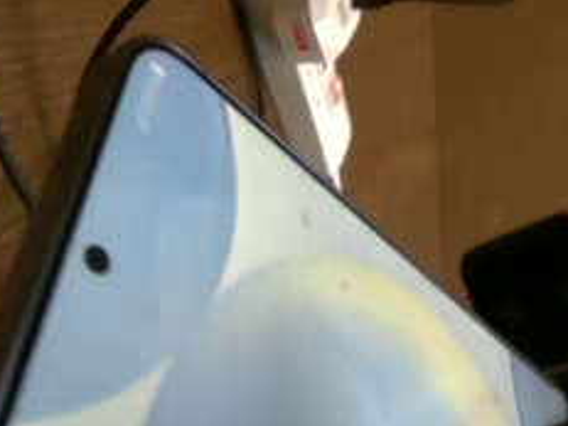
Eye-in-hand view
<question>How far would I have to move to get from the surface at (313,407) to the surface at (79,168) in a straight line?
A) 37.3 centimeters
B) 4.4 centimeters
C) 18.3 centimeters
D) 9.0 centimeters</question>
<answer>B) 4.4 centimeters</answer>
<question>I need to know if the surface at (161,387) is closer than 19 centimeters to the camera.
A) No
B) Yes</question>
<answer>B) Yes</answer>
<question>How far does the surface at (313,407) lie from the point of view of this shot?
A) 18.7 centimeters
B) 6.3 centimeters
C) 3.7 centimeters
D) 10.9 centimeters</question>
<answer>D) 10.9 centimeters</answer>
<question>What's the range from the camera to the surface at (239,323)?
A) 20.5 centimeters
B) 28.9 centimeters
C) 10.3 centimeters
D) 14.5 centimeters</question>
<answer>C) 10.3 centimeters</answer>
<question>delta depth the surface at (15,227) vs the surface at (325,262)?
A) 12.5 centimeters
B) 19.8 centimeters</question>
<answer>B) 19.8 centimeters</answer>
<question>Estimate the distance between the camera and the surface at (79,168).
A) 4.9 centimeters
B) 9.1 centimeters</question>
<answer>B) 9.1 centimeters</answer>
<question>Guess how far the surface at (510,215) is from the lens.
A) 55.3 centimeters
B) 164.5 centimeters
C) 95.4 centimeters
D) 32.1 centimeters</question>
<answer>C) 95.4 centimeters</answer>
